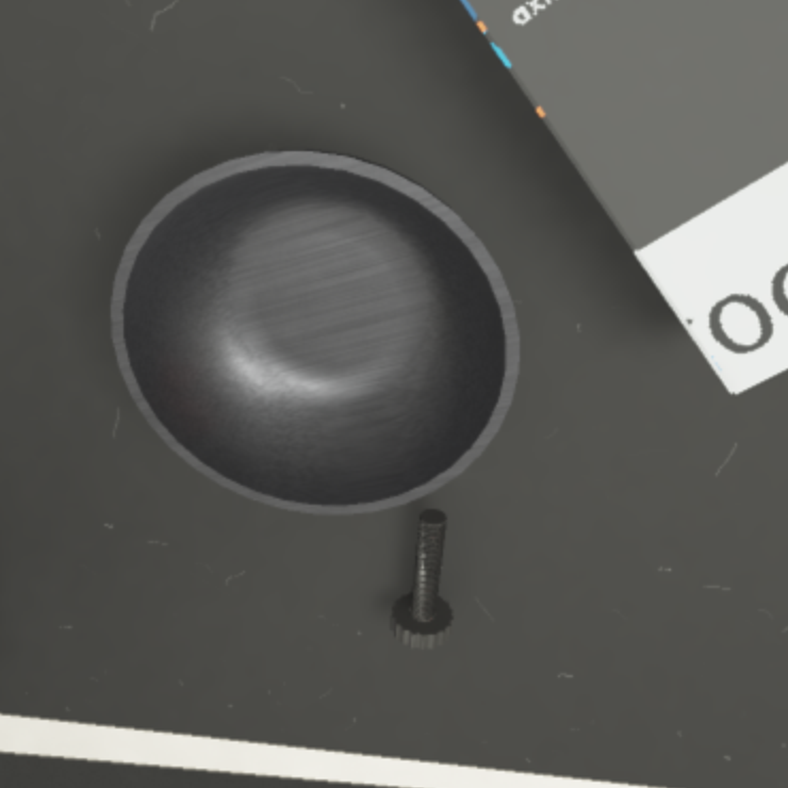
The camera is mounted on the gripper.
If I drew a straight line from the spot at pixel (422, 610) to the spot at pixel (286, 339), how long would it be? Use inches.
3.7
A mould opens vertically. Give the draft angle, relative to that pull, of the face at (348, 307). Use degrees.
90
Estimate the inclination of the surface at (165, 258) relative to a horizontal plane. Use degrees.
59
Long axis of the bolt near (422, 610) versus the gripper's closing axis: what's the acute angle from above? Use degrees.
89
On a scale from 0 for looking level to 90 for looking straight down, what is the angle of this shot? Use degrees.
57
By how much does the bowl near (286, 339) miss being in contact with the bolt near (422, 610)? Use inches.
1.0
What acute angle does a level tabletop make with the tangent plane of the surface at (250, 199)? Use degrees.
44
